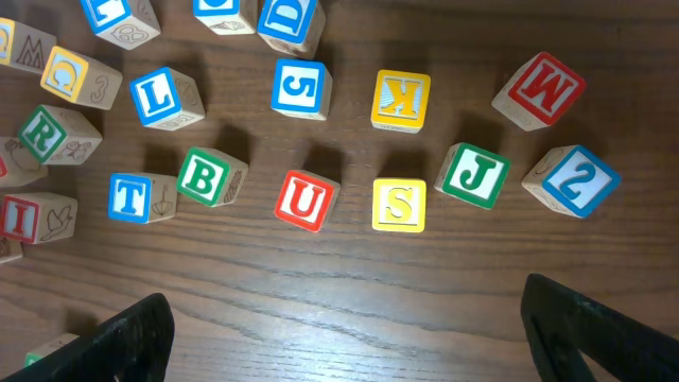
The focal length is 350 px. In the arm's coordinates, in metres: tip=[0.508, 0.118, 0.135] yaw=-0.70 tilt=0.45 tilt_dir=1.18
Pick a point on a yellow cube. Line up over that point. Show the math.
Yellow cube: pixel (399, 194)
Going straight down, the gripper lands at: (366, 241)
Error right in the image ~ 0.020 m
Error up in the image ~ 0.032 m
Image right, in the arm's axes = (cos(yaw), sin(yaw)) = (cos(-0.70), sin(-0.70)) = (0.765, -0.644)
Image up, in the arm's axes = (-sin(yaw), cos(yaw)) = (0.644, 0.765)
Move = error right * image right + error up * image up = 0.020 * (0.765, -0.644) + 0.032 * (0.644, 0.765) = (0.036, 0.012) m
Target = tip + move = (0.508, 0.118) + (0.036, 0.012) = (0.544, 0.130) m
Length of the move = sqrt(0.036**2 + 0.012**2) = 0.038 m
Lined up to begin with (within 0.02 m)? 0.038 >= 0.02, so no
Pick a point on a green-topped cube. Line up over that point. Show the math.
Green-topped cube: pixel (474, 169)
Going straight down, the gripper lands at: (366, 241)
Error right in the image ~ 0.061 m
Error up in the image ~ 0.047 m
Image right, in the arm's axes = (cos(yaw), sin(yaw)) = (cos(-0.70), sin(-0.70)) = (0.765, -0.644)
Image up, in the arm's axes = (-sin(yaw), cos(yaw)) = (0.644, 0.765)
Move = error right * image right + error up * image up = 0.061 * (0.765, -0.644) + 0.047 * (0.644, 0.765) = (0.077, -0.003) m
Target = tip + move = (0.508, 0.118) + (0.077, -0.003) = (0.585, 0.115) m
Length of the move = sqrt(0.077**2 + (-0.003)**2) = 0.077 m
Lined up to begin with (within 0.02 m)? 0.077 >= 0.02, so no
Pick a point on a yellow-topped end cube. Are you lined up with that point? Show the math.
Yellow-topped end cube: pixel (67, 68)
Going straight down, the gripper lands at: (366, 241)
Error right in the image ~ -0.196 m
Error up in the image ~ 0.113 m
Image right, in the arm's axes = (cos(yaw), sin(yaw)) = (cos(-0.70), sin(-0.70)) = (0.765, -0.644)
Image up, in the arm's axes = (-sin(yaw), cos(yaw)) = (0.644, 0.765)
Move = error right * image right + error up * image up = -0.196 * (0.765, -0.644) + 0.113 * (0.644, 0.765) = (-0.077, 0.213) m
Target = tip + move = (0.508, 0.118) + (-0.077, 0.213) = (0.431, 0.331) m
Length of the move = sqrt((-0.077)**2 + 0.213**2) = 0.226 m
Lined up (within 0.02 m)? 0.226 >= 0.02, so no
